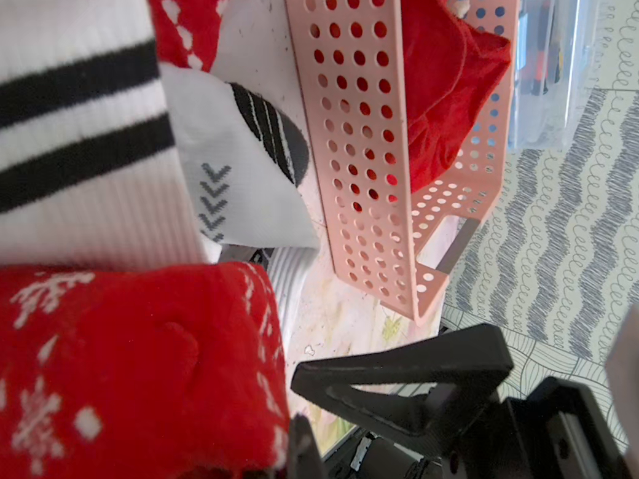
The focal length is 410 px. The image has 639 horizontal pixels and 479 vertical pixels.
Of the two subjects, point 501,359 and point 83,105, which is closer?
point 83,105

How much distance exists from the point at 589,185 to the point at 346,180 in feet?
1.543

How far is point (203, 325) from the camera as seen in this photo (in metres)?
0.097

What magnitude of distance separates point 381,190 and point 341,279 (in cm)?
11.9

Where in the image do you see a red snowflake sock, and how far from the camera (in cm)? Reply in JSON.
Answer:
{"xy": [86, 392], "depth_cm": 9.0}

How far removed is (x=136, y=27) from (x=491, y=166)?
42.5 centimetres

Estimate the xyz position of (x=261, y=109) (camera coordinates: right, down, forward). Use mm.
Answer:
(-34, -69, 227)

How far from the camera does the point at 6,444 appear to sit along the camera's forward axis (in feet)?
0.286

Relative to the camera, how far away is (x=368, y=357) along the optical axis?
0.163 m

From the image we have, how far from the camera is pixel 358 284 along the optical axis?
1.202ft

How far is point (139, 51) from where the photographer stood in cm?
9.2

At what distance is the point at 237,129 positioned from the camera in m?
0.199

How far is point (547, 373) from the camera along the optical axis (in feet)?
2.252

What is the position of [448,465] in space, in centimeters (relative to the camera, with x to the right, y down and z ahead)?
(5.4, 9.0, 19.1)

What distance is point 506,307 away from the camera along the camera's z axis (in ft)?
2.317

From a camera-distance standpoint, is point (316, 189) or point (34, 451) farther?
point (316, 189)

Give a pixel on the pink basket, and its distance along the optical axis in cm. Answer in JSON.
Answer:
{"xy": [348, 156], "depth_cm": 28.7}

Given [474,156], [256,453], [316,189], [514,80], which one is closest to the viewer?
[256,453]

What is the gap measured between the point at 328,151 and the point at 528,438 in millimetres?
198
